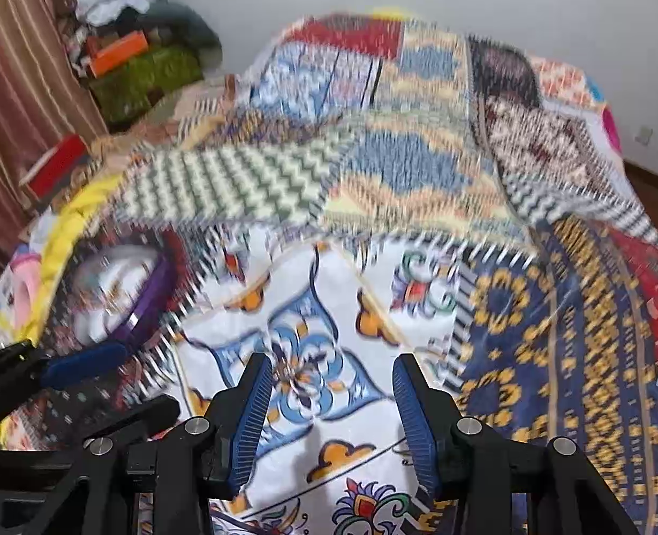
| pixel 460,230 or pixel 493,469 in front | Pixel 493,469. |
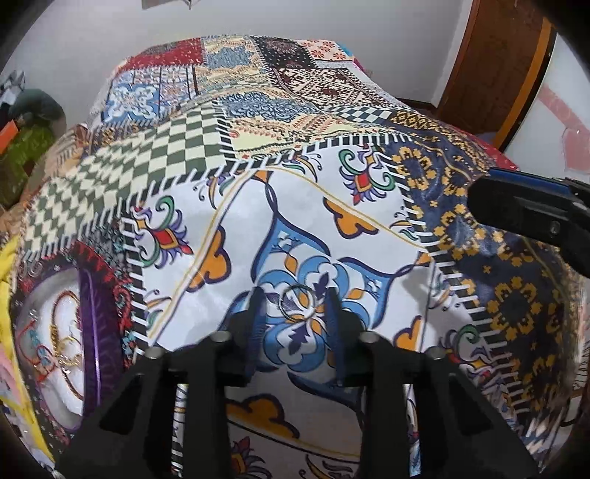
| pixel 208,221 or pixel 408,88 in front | Pixel 208,221. |
